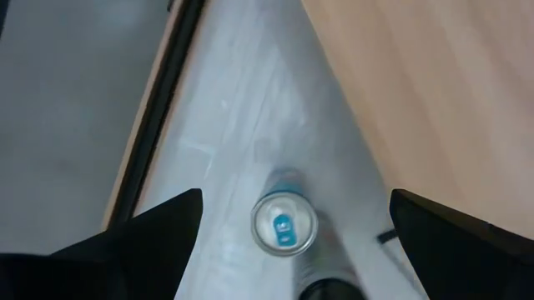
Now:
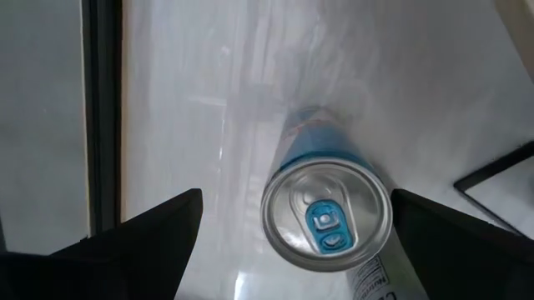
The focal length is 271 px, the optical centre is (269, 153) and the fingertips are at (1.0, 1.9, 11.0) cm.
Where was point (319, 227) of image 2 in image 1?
[279, 229]
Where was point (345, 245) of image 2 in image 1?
[291, 243]
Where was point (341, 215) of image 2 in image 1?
[291, 225]
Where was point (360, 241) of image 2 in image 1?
[299, 242]
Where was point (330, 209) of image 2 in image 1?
[286, 221]
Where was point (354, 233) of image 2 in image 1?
[296, 237]
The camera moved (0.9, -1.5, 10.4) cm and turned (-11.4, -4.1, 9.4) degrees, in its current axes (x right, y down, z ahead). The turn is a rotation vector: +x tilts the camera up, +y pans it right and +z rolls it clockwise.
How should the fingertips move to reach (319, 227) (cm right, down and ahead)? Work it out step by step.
Match in image 1: (279, 229)
Lens distortion: small
Corrected for the turn = (279, 229) rotated by (11.4, 4.1, -9.4) degrees = (305, 170)
Shift in y = 170 - 227 = -57 px
Pixels from centre = 170 - 153 = 17 px
Depth = (focal length * move down - pixels from centre * move ahead) / shift = (271 * (-1.5) - 17 * 10.4) / (-57) = (-406.5 - 176.8) / (-57) = -583.3 / (-57) = 10.2 cm
Right of the camera = (x - centre x) * depth / focal length = (319 - 269) * 10.2 / 271 = 1.9 cm
Down from the camera = (y - centre y) * depth / focal length = (227 - 153) * 10.2 / 271 = 2.8 cm
From the fingertips = (right, down, depth) - fingertips = (1.9, 2.8, 10.2) - (1.0, 1.9, 11.0) = (0.9, 0.9, -0.8) cm
Is that point where the fingertips would close? yes
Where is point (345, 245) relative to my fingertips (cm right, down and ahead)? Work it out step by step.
Match in image 1: (291, 243)
Lens distortion: small
Corrected for the turn = (291, 243) rotated by (11.4, 4.1, -9.4) degrees = (319, 181)
Shift in y = 181 - 245 = -64 px
Pixels from centre = 181 - 153 = 28 px
Depth = (focal length * move down - pixels from centre * move ahead) / shift = (271 * (-1.5) - 28 * 10.4) / (-64) = (-406.5 - 291.2) / (-64) = -697.7 / (-64) = 10.9 cm
Right of the camera = (x - centre x) * depth / focal length = (345 - 269) * 10.9 / 271 = 3.1 cm
Down from the camera = (y - centre y) * depth / focal length = (245 - 153) * 10.9 / 271 = 3.7 cm
From the fingertips = (right, down, depth) - fingertips = (3.1, 3.7, 10.9) - (1.0, 1.9, 11.0) = (2.1, 1.8, -0.1) cm
Is that point where the fingertips would close? maybe
